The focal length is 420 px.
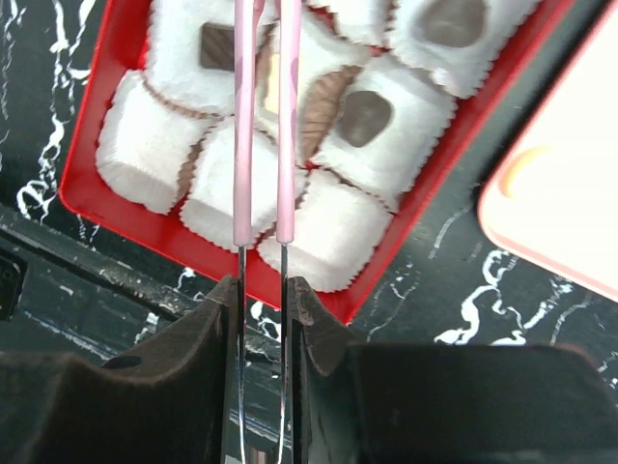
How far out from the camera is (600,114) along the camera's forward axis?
26.9 cm

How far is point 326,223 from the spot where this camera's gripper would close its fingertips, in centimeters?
16.1

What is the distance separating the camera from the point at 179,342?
0.085 metres

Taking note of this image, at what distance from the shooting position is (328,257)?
31.6 centimetres

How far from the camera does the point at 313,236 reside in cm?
30.9

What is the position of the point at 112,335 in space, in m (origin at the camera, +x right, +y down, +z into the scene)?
(-0.179, 0.094, 0.369)

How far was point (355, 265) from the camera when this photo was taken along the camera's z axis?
1.010ft

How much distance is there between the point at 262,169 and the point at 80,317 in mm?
223

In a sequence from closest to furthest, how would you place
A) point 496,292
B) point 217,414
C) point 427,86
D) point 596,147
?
point 217,414 < point 427,86 < point 596,147 < point 496,292

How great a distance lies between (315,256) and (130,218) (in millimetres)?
133

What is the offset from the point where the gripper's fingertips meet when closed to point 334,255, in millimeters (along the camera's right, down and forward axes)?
(35, -1, 166)

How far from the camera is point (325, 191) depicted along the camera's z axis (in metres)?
0.292

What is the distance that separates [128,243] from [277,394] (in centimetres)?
19.2

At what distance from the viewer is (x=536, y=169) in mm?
275

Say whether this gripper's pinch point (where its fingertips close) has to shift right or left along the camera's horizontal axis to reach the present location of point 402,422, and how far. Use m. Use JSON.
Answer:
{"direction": "right", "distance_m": 0.023}

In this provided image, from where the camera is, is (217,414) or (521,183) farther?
(521,183)

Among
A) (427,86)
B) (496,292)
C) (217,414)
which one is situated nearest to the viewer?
(217,414)

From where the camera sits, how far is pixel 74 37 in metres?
0.267

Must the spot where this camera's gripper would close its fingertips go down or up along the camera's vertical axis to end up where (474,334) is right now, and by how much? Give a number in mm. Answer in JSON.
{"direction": "down", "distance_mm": 64}

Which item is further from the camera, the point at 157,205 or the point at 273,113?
the point at 157,205

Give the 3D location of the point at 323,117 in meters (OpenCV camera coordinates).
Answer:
(0.009, -0.073, 0.268)

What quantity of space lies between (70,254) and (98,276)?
3.1cm

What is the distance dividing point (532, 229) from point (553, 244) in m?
0.020

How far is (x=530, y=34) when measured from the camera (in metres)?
0.222

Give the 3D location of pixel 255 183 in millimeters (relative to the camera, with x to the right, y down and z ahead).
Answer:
(-38, -34, 293)

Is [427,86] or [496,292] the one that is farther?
[496,292]

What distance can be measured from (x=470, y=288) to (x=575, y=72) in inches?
6.24
